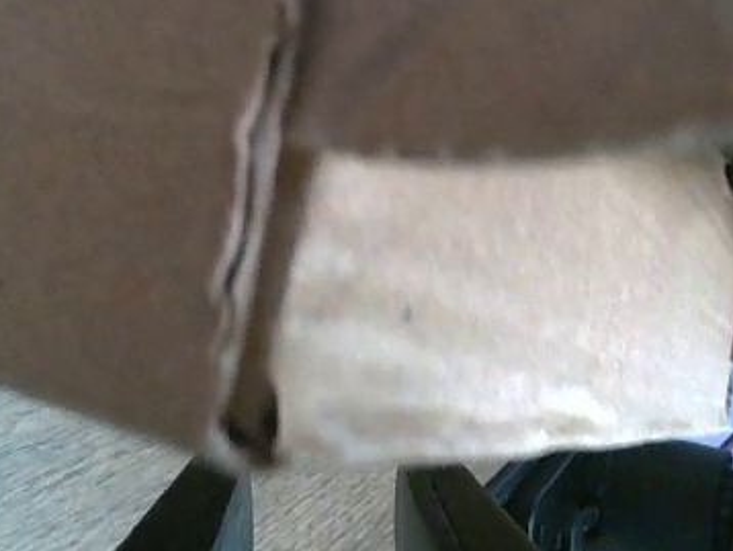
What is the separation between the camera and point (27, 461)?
133mm

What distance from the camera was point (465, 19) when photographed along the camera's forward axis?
4.3 centimetres

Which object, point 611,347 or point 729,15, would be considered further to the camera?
point 611,347

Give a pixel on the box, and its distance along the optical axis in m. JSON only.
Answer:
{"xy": [519, 318], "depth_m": 0.066}

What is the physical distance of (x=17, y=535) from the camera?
0.437ft

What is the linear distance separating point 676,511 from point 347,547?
20.8 centimetres

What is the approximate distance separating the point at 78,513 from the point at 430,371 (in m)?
0.111

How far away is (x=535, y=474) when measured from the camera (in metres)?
0.353

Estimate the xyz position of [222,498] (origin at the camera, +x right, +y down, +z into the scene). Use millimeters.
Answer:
(-14, 22, 80)

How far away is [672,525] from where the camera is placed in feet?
1.244

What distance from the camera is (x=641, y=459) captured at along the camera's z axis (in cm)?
39.2

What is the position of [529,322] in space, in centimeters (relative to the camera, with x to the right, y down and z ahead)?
(1.3, 0.4, 6.7)

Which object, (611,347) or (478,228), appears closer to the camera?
(478,228)

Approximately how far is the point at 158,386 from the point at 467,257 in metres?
0.025

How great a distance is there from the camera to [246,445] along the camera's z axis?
0.042m

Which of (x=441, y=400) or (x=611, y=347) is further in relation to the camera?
(x=611, y=347)

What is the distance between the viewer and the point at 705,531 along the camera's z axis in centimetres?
37.2

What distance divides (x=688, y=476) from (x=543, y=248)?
350mm
